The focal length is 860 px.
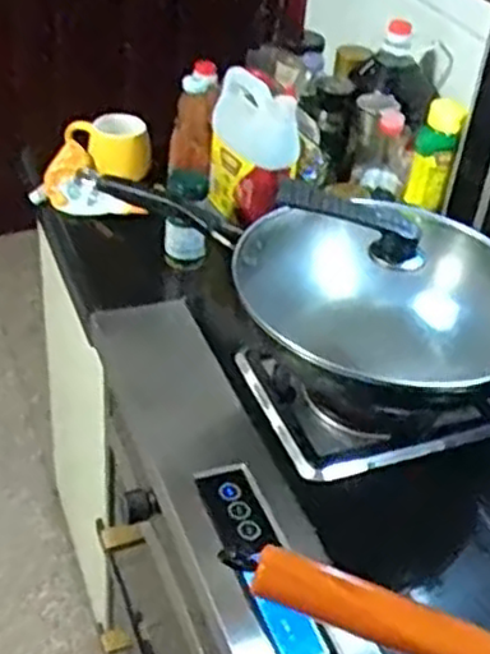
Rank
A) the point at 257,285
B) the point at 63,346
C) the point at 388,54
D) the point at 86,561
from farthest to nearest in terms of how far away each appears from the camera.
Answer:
the point at 86,561 > the point at 63,346 > the point at 388,54 > the point at 257,285

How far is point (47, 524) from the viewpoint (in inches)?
69.01

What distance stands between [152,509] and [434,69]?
755mm

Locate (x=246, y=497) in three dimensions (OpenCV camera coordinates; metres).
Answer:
(0.002, 0.169, 0.865)

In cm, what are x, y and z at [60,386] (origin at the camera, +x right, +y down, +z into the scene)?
(-30.3, 9.7, 143.7)

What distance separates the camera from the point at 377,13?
56.58 inches

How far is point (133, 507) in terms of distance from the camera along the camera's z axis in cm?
96.8

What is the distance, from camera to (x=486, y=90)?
1.010m

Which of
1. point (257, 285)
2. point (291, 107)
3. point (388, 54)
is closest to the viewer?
point (257, 285)

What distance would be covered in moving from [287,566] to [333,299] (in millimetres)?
478

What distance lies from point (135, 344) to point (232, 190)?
0.805ft

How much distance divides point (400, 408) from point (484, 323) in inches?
5.16

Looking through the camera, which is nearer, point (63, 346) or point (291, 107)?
point (291, 107)

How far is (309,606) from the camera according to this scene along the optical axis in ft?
1.678

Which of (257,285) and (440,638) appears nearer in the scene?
(440,638)

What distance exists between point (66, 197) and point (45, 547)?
31.26 inches

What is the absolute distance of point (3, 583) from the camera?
64.93 inches

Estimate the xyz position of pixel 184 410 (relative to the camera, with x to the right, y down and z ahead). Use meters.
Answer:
(-0.079, 0.109, 1.139)

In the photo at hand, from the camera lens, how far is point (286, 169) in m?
1.096

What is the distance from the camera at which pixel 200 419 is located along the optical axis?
44.80 inches

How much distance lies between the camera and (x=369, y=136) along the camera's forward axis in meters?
1.152

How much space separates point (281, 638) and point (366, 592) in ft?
0.814

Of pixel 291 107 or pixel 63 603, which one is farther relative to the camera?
pixel 63 603
